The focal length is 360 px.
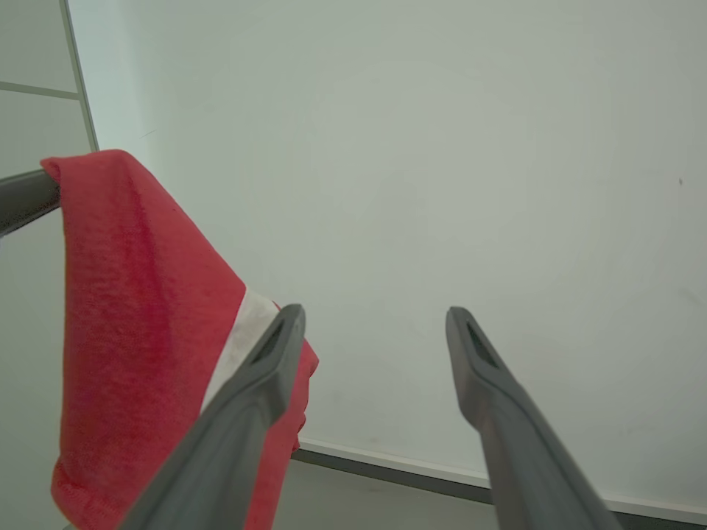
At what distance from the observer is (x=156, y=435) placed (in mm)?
178

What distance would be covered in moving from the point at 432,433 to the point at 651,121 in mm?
642

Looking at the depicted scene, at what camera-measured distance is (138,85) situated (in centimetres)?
87.5

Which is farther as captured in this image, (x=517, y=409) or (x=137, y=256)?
(x=137, y=256)

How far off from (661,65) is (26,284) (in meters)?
1.050

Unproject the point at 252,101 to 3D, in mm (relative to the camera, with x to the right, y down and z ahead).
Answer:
(-199, -321, 738)

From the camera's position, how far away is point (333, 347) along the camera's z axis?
773 mm

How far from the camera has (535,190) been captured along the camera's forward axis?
0.529m

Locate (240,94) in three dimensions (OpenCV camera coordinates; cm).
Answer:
(-22.6, -33.8, 74.8)

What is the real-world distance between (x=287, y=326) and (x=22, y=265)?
806mm

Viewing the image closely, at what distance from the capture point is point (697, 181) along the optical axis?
0.432m

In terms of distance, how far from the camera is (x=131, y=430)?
179 millimetres

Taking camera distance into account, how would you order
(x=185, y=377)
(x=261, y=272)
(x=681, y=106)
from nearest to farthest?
(x=185, y=377), (x=681, y=106), (x=261, y=272)

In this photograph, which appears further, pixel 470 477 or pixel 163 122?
pixel 163 122

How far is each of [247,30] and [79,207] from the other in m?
0.668

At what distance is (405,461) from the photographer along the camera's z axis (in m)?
0.740

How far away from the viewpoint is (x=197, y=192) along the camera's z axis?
2.837ft

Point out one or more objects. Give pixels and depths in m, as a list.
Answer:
- nearby garment [130, 294]: 0.188 m
- wall [573, 147]: 0.495 m
